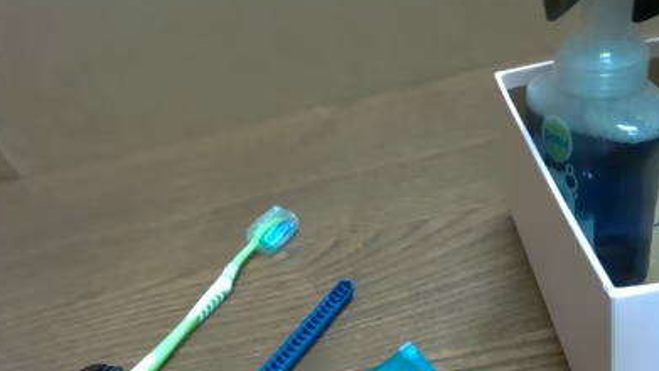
Q1. Tell me how far into the scene the spot at column 90, row 262 sits, measured from the camera. Report lengths in inches. A rough figure will do. Answer in a sentence.
A1. The spot at column 90, row 262 sits about 19 inches away.

Q2. Compared with the spot at column 514, row 317, is the spot at column 401, row 199 closer to the camera?
A2. no

Q3. How far is the spot at column 251, row 107 from me, looking through this camera? Report lengths in inches. A rough figure will do. Answer in a sentence.
A3. That's 24 inches.

